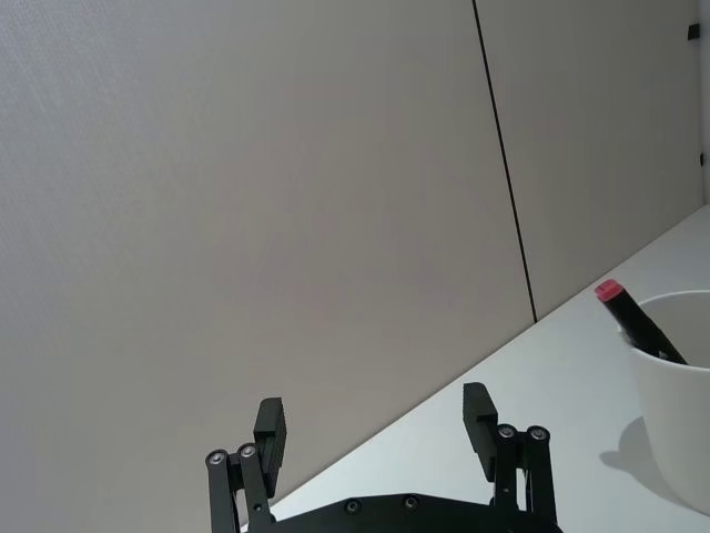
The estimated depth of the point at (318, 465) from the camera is 38.3 centimetres.
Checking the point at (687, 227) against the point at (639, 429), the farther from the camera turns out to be the point at (687, 227).
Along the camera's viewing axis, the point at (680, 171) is 64.2 centimetres out.
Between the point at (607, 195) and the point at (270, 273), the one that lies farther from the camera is the point at (607, 195).
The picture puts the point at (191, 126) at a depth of 30.5 centimetres.
